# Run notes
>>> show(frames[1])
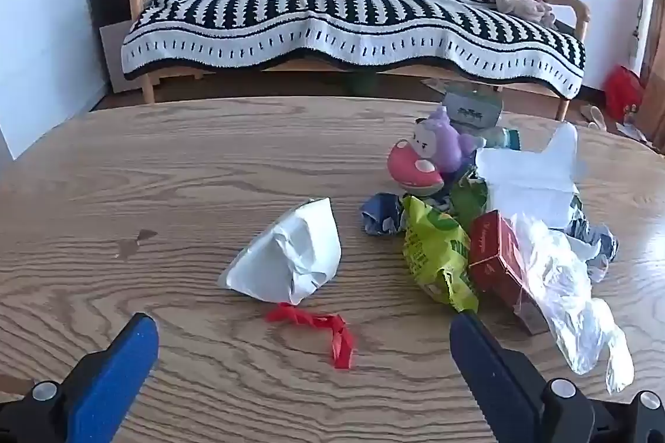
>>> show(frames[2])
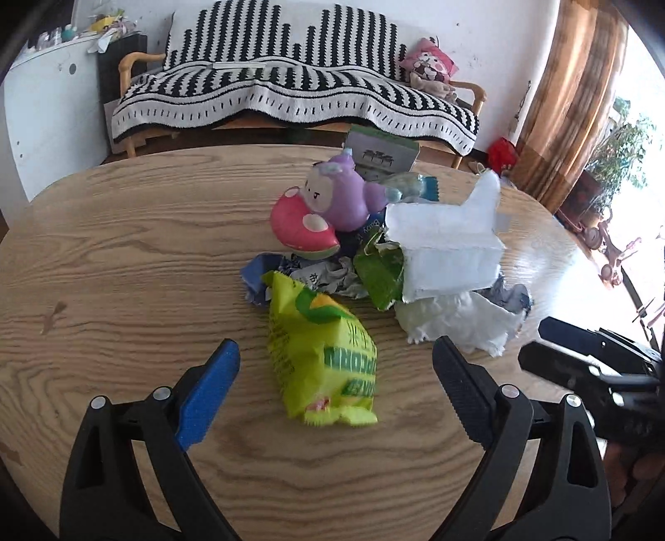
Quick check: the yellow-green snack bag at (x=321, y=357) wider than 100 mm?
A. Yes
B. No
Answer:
B
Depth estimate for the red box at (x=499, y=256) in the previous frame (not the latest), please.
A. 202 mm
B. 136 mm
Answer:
A
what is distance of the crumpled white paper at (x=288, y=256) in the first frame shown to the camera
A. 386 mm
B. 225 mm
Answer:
B
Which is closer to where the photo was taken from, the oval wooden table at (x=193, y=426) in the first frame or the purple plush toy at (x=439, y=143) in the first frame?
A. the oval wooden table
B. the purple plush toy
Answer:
A
